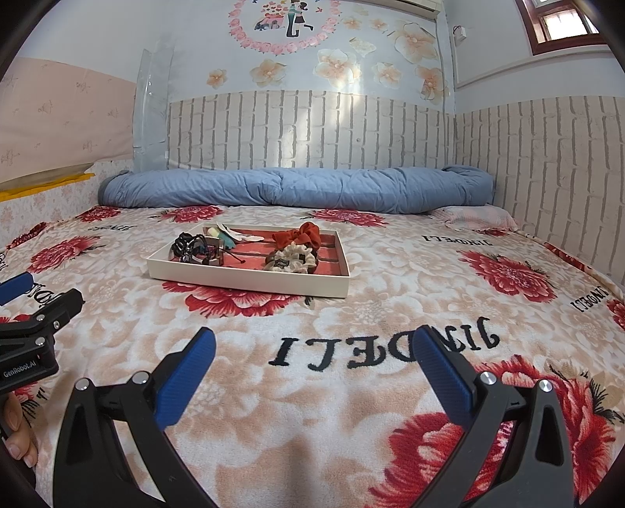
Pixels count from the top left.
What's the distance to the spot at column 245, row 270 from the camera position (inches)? About 12.9 in
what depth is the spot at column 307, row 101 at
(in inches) About 46.3 in
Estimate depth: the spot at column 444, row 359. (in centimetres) About 7.4 cm
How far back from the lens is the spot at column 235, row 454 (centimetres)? About 11.2 cm
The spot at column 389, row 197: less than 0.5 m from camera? No
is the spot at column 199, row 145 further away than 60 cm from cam Yes
